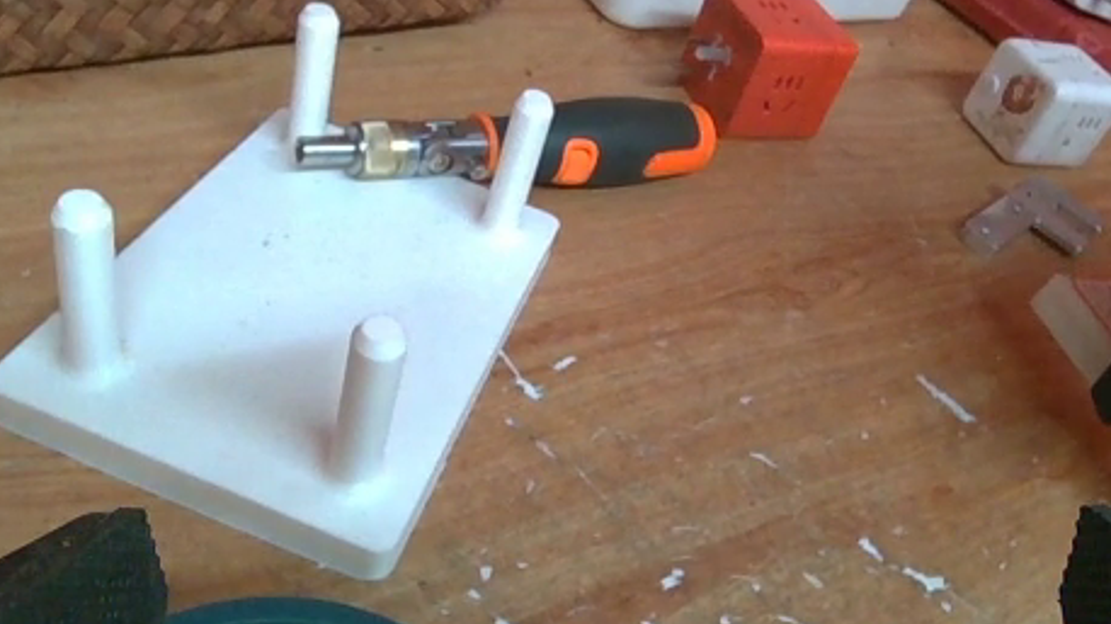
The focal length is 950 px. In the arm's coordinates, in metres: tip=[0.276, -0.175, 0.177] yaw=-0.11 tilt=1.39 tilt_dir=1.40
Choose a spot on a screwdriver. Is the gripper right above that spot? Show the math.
Screwdriver: at (605, 142)
Going straight down, the gripper lands: below the image
Error right in the image ≈ 0.032 m
Error up in the image ≈ 0.278 m
Image right, in the arm's axes = (cos(yaw), sin(yaw)) = (cos(-0.11), sin(-0.11)) = (0.994, -0.110)
Image up, in the arm's axes = (-sin(yaw), cos(yaw)) = (0.110, 0.994)
Move = error right × image right + error up × image up = 0.032 × (0.994, -0.110) + 0.278 × (0.110, 0.994) = (0.062, 0.273) m
New position = tip + move = (0.276, -0.175) + (0.062, 0.273) = (0.338, 0.098) m
Distance to move = √(0.062² + 0.273²) = 0.280 m
Lined up (within 0.02 m)? 0.280 ≥ 0.02, so no
